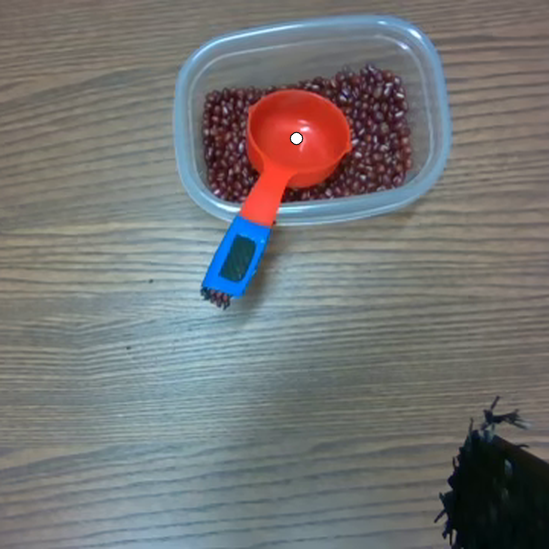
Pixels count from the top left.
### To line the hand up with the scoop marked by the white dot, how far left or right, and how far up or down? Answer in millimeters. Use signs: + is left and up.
[-50, 15]

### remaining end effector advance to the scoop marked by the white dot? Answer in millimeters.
269

